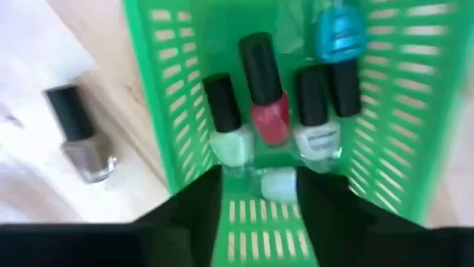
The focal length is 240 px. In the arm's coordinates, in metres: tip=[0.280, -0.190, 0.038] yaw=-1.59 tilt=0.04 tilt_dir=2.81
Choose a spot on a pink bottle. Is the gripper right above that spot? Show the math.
Pink bottle: pixel (269, 110)
Where the gripper would land: (256, 144)
Gap right in the image ≈ 0.006 m
Gap up in the image ≈ 0.023 m
Image right, in the arm's axes = (cos(yaw), sin(yaw)) = (cos(-1.59), sin(-1.59)) = (-0.019, -1.000)
Image up, in the arm's axes = (-sin(yaw), cos(yaw)) = (1.000, -0.019)
Move = gap right × image right + gap up × image up = 0.006 × (-0.019, -1.000) + 0.023 × (1.000, -0.019) = (0.023, -0.006) m
Target = tip + move = (0.280, -0.190) + (0.023, -0.006) = (0.303, -0.196) m
Distance to move = √(0.023² + (-0.006)²) = 0.024 m
Lined up (within 0.02 m)? 0.024 ≥ 0.02, so no
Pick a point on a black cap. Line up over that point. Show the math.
Black cap: pixel (259, 61)
Where the gripper would land: (256, 144)
Gap right in the image ≈ 0.000 m
Gap up in the image ≈ 0.047 m
Image right, in the arm's axes = (cos(yaw), sin(yaw)) = (cos(-1.59), sin(-1.59)) = (-0.019, -1.000)
Image up, in the arm's axes = (-sin(yaw), cos(yaw)) = (1.000, -0.019)
Move = gap right × image right + gap up × image up = 0.000 × (-0.019, -1.000) + 0.047 × (1.000, -0.019) = (0.047, -0.001) m
Target = tip + move = (0.280, -0.190) + (0.047, -0.001) = (0.327, -0.191) m
Distance to move = √(0.047² + (-0.001)²) = 0.047 m
Lined up to begin with (within 0.02 m)? 0.047 ≥ 0.02, so no
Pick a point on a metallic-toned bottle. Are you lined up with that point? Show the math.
Metallic-toned bottle: pixel (86, 147)
Where the gripper would land: (256, 144)
Gap right in the image ≈ -0.103 m
Gap up in the image ≈ -0.004 m
Image right, in the arm's axes = (cos(yaw), sin(yaw)) = (cos(-1.59), sin(-1.59)) = (-0.019, -1.000)
Image up, in the arm's axes = (-sin(yaw), cos(yaw)) = (1.000, -0.019)
Move = gap right × image right + gap up × image up = -0.103 × (-0.019, -1.000) + (-0.004) × (1.000, -0.019) = (-0.002, 0.103) m
Target = tip + move = (0.280, -0.190) + (-0.002, 0.103) = (0.278, -0.087) m
Distance to move = √((-0.002)² + 0.103²) = 0.103 m
Lined up (within 0.02 m)? 0.103 ≥ 0.02, so no
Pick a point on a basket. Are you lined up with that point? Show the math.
Basket: pixel (412, 63)
Where the gripper would land: (256, 144)
Gap right in the image ≈ 0.062 m
Gap up in the image ≈ 0.048 m
Image right, in the arm's axes = (cos(yaw), sin(yaw)) = (cos(-1.59), sin(-1.59)) = (-0.019, -1.000)
Image up, in the arm's axes = (-sin(yaw), cos(yaw)) = (1.000, -0.019)
Move = gap right × image right + gap up × image up = 0.062 × (-0.019, -1.000) + 0.048 × (1.000, -0.019) = (0.047, -0.063) m
Target = tip + move = (0.280, -0.190) + (0.047, -0.063) = (0.327, -0.253) m
Distance to move = √(0.047² + (-0.063)²) = 0.079 m
Lined up (within 0.02 m)? 0.079 ≥ 0.02, so no
